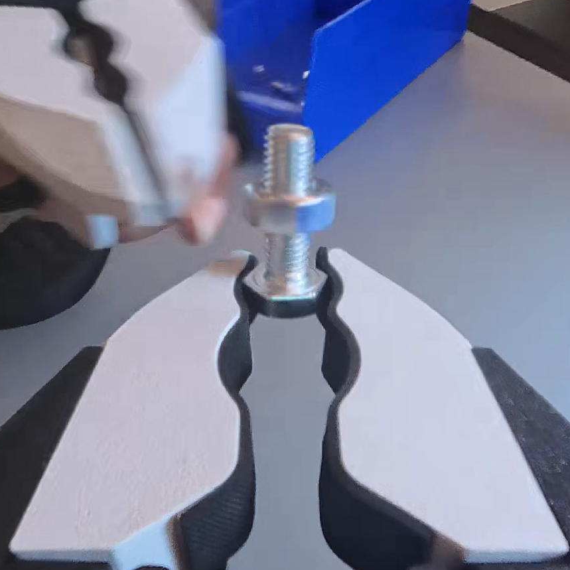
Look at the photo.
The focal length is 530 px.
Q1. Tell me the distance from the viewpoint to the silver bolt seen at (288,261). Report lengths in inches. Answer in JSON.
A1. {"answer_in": 4.2}

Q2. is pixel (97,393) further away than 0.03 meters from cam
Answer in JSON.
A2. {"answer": true}

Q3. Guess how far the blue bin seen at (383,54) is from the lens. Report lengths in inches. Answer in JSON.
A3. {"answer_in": 16.8}

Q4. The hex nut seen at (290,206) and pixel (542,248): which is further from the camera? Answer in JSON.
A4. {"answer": "pixel (542,248)"}

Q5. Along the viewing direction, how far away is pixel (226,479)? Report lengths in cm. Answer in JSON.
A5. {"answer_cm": 7.1}

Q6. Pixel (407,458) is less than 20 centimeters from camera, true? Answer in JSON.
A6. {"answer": true}

